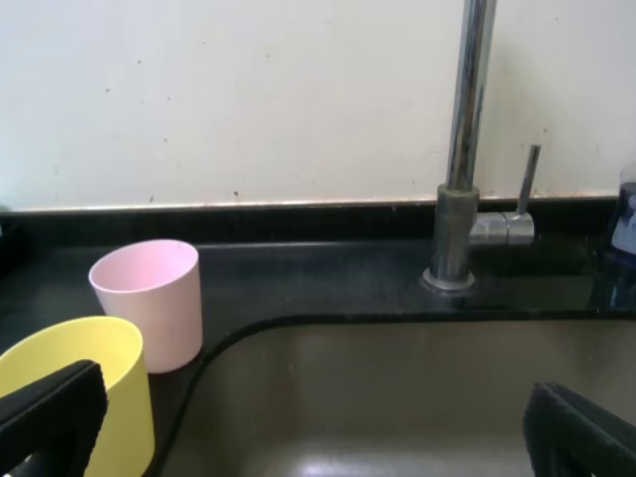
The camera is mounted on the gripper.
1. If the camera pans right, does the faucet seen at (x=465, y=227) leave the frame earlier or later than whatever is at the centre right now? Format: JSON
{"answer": "later"}
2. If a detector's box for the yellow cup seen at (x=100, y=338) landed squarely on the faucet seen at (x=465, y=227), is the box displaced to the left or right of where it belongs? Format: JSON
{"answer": "right"}
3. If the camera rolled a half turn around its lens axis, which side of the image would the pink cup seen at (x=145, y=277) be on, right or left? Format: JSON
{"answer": "right"}
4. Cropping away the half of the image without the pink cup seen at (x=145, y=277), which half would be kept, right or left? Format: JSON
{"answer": "left"}
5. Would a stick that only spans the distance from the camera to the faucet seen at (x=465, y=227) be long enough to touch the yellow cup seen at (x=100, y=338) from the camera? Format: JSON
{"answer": "yes"}
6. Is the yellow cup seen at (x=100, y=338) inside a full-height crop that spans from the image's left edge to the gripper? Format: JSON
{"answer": "yes"}
